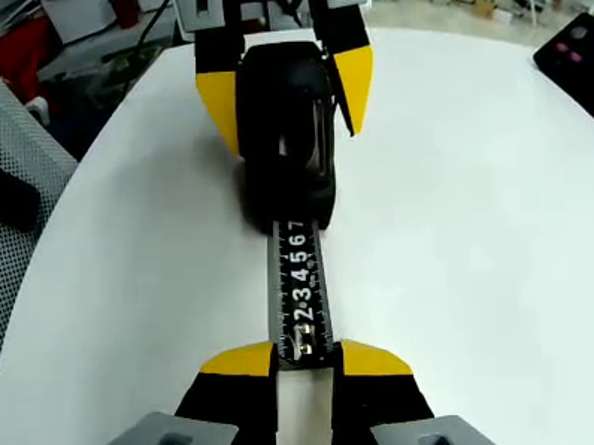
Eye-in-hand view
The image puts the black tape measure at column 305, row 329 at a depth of 12.3 cm.
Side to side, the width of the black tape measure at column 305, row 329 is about 2.3 cm.
